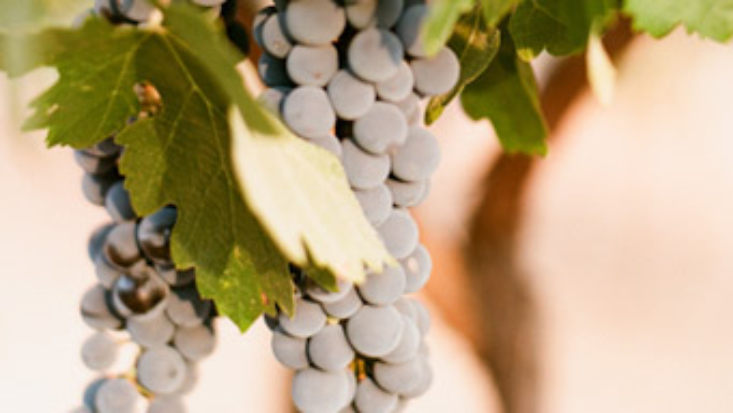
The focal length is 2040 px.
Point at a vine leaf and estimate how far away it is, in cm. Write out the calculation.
Location: (200, 158)
Opposite edges: (67, 29), (360, 278)
Size in the image = √((360 − 67)² + (278 − 29)²) = 385 px
Physical size ≈ 12.1 cm
Distance = focal length × physical size ÷ size in the image = 2040 × 12.1 ÷ 385 = 64.1 cm
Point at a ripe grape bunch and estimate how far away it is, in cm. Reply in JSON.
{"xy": [310, 84], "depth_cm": 64.8}
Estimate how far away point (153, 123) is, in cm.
65.4
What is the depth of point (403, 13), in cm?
65.9
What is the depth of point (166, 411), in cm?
81.9
